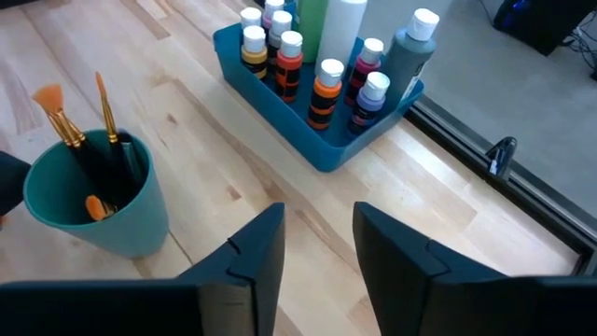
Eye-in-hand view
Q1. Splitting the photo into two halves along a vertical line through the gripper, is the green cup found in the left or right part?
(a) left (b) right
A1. a

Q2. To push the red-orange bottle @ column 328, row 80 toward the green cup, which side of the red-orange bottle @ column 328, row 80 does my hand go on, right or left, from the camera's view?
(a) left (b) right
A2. b

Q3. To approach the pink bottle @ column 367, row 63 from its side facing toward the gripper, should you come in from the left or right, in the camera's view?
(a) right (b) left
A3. b

